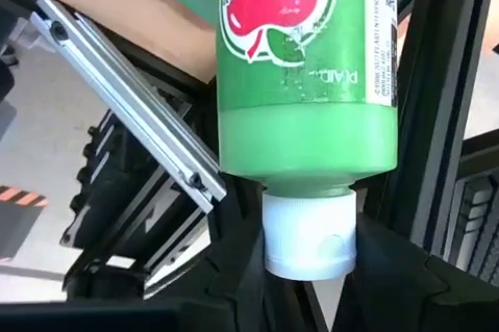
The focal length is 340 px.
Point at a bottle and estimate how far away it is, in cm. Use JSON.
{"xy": [305, 45], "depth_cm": 8.0}
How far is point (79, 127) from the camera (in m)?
1.26
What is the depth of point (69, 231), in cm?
33.5
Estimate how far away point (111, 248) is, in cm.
33.3
